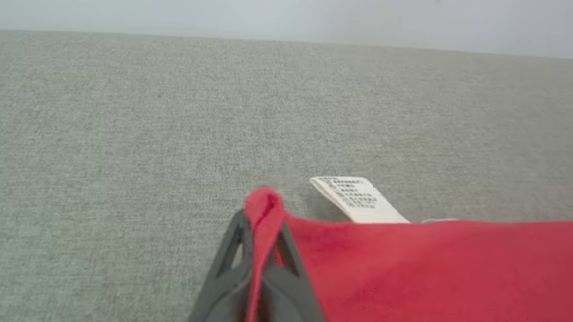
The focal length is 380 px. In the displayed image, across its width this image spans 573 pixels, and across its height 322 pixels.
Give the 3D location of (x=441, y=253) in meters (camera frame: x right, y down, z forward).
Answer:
(0.059, 0.035, 0.146)

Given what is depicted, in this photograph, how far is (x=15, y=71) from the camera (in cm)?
21.0

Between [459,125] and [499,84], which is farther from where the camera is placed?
[499,84]

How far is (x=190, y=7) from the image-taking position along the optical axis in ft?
1.301

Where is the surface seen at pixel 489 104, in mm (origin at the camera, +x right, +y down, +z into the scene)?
(132, -36, 264)

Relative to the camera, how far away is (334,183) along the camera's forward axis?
16.6cm

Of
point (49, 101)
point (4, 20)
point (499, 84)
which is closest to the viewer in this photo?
point (49, 101)

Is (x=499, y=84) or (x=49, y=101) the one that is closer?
(x=49, y=101)

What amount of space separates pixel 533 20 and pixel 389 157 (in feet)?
1.330

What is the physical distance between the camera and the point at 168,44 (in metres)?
0.267

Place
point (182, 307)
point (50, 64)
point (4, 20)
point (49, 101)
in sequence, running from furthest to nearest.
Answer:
point (4, 20) > point (50, 64) > point (49, 101) > point (182, 307)

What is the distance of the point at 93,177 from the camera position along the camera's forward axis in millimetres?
154

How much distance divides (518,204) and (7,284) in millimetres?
217

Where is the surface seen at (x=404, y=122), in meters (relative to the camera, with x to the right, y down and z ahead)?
(0.066, -0.021, 0.226)

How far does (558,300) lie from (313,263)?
0.305 feet

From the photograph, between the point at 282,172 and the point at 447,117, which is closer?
the point at 282,172

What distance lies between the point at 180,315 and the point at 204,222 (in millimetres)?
40

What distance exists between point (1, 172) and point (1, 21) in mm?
305

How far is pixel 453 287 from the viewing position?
13.4 cm

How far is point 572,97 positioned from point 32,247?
35.7 cm

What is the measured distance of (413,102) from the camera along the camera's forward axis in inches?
9.76

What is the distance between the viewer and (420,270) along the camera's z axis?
0.137 m

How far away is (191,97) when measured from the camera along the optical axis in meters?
0.212
